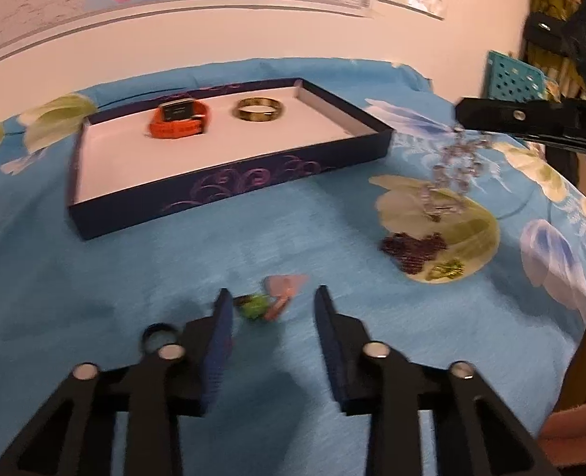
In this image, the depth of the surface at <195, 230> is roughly 19 centimetres.
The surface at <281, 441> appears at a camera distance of 11 centimetres.
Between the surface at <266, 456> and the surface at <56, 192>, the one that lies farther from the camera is the surface at <56, 192>.
